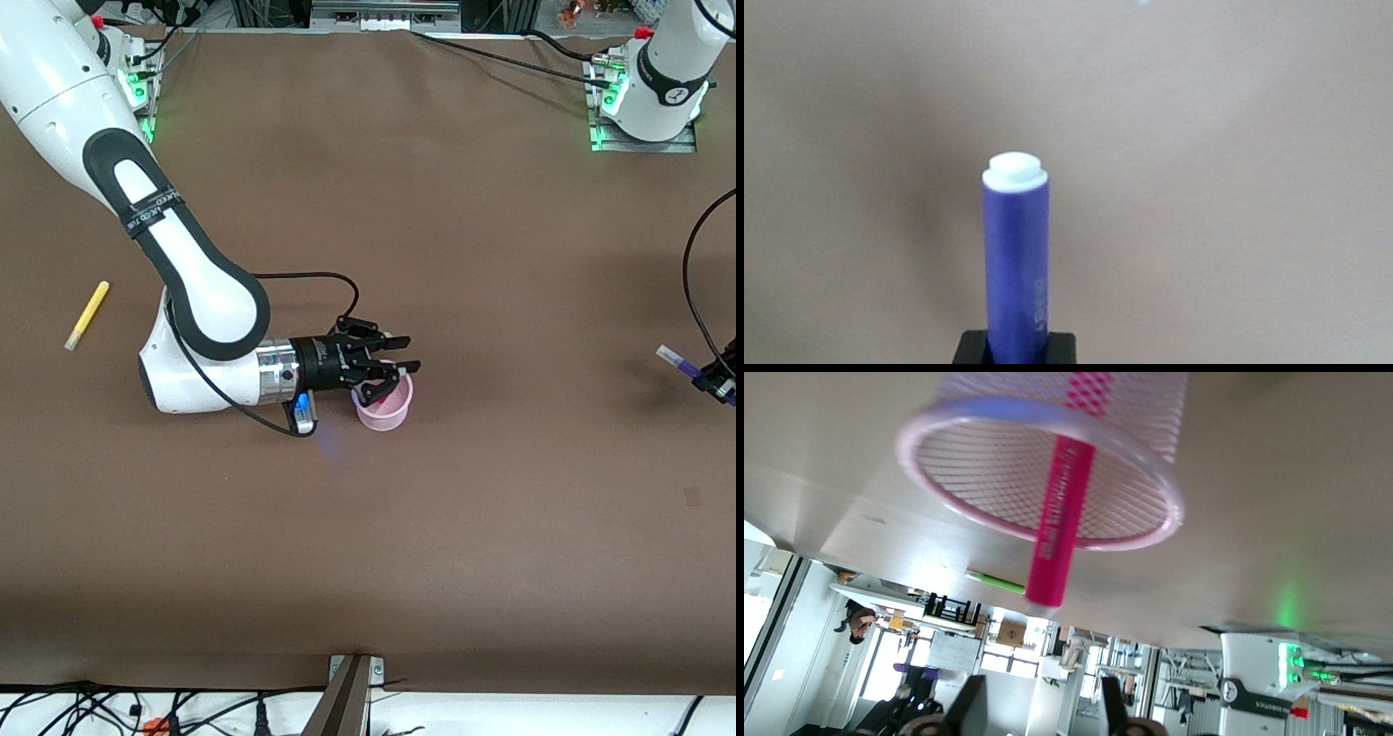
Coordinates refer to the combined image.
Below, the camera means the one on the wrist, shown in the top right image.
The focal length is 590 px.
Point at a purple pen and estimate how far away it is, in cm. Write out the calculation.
Position in the image: (1016, 261)
Edge pixels: (987, 327), (1048, 327)
Size in pixels = 1048 - 987 = 61 px
Actual size: about 1.5 cm
Distance from the camera = focal length * actual size / size in pixels = 590 * 1.5 / 61 = 14.5 cm
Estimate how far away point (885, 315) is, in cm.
33.8
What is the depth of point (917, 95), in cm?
31.3
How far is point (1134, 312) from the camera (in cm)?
34.5
